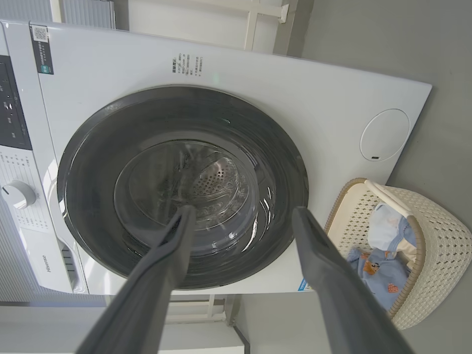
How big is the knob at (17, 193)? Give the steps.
Physical span ~ 5.5 cm
Edges: (11, 181), (26, 207)
Span in the image = sqrt((26 - 11)**2 + (207 - 181)**2) = 30 px
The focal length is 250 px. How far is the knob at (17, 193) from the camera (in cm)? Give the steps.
Depth = focal length * physical span / span in the image = 250 * 5.5 / 30 = 45.8 cm
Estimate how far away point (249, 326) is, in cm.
151.9
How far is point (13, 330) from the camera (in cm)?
178.5
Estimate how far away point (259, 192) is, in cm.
51.9
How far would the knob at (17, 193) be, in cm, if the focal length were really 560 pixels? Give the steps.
Depth = focal length * physical span / span in the image = 560 * 5.5 / 30 = 102.7 cm
